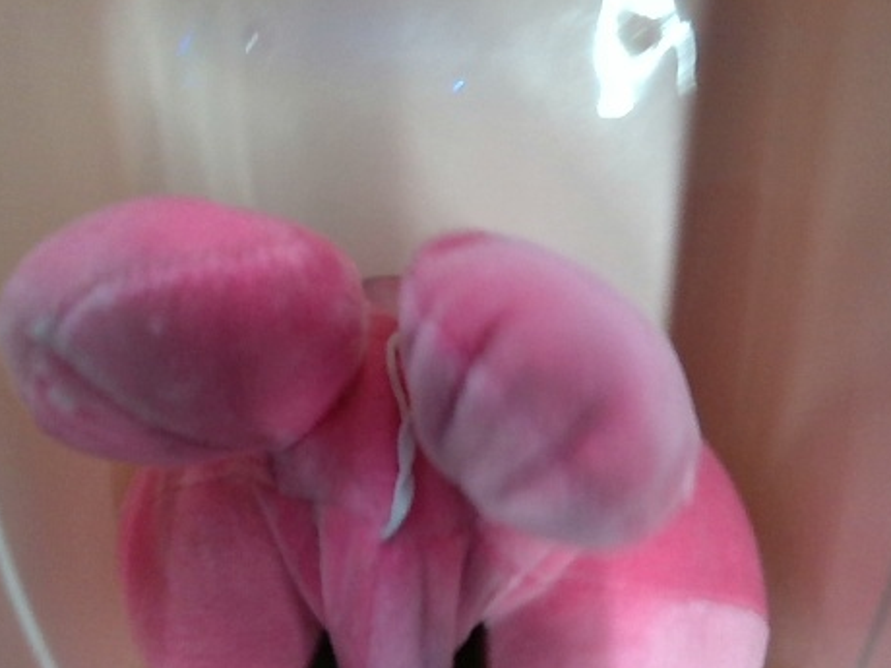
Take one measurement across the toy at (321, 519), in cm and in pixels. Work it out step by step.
Physical size: about 13.0 cm
Opposite edges: (128, 604), (676, 364)
Size in the image = sqrt((676 - 128)^2 + (604 - 364)^2) = 598 px
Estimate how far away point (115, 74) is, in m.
0.23
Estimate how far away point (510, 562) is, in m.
0.15
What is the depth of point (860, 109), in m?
0.21
